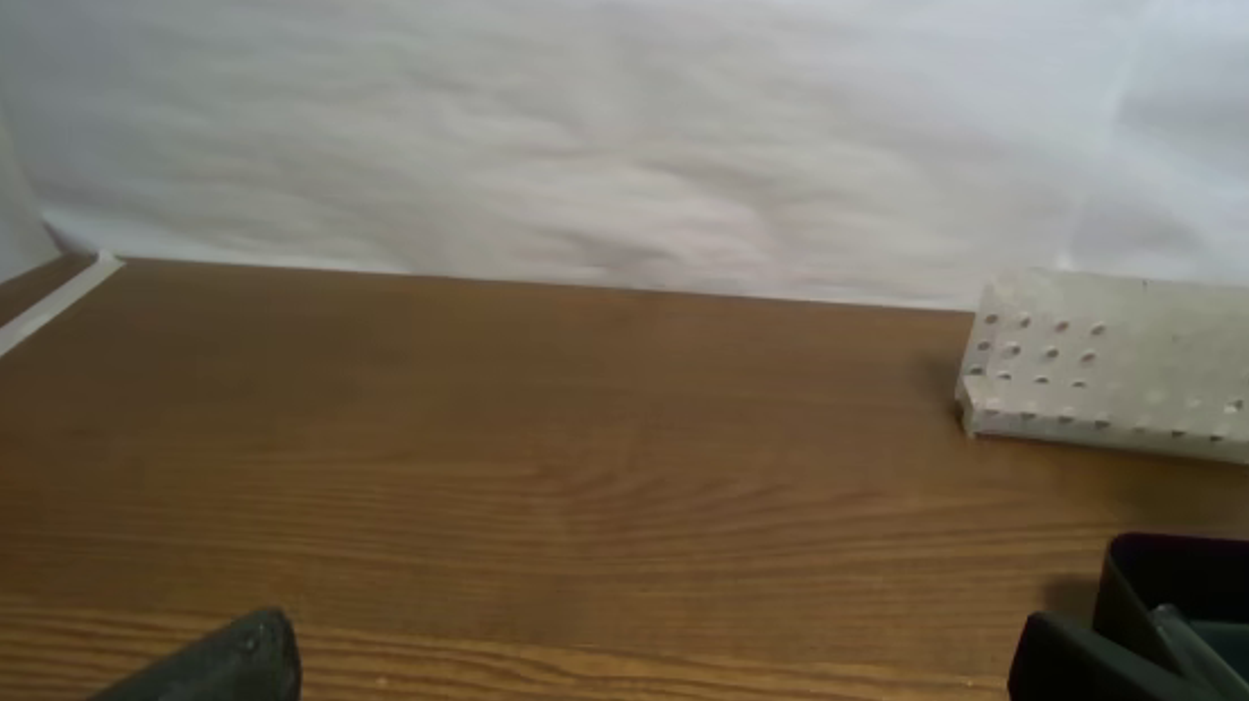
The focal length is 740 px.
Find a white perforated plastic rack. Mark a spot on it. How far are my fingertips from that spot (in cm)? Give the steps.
Where the fingertips would meet: at (651, 657), depth ≈ 9.6 cm
White perforated plastic rack: at (1150, 365), depth ≈ 43.7 cm
Forward = object depth - fingertip depth = 43.7 - 9.6 = 34.1 cm
Right of the fingertips ≈ 30.1 cm
Down from the fingertips ≈ -4.9 cm
Straight-line distance = √(forward² + right² + down²) = √(34.1² + 30.1² + (-4.9)²) = 45.7 cm
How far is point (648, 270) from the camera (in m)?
0.633
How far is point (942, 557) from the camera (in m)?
0.366
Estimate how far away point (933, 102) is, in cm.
54.7
